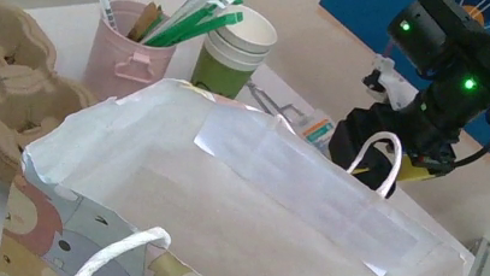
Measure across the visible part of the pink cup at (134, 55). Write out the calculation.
Real size ≈ 8.6 cm
Endpoints: (93, 43), (168, 65)
Size in pixels = √((168 - 93)² + (65 - 43)²) = 78 px
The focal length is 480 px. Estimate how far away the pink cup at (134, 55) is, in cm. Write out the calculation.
Depth = focal length × real size / size in pixels = 480 × 8.6 / 78 = 52.9 cm
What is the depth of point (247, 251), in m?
0.331
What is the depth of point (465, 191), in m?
0.827
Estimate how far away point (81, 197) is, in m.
0.186
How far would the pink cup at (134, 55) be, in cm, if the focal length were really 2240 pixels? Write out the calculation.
Depth = focal length × real size / size in pixels = 2240 × 8.6 / 78 = 247.0 cm
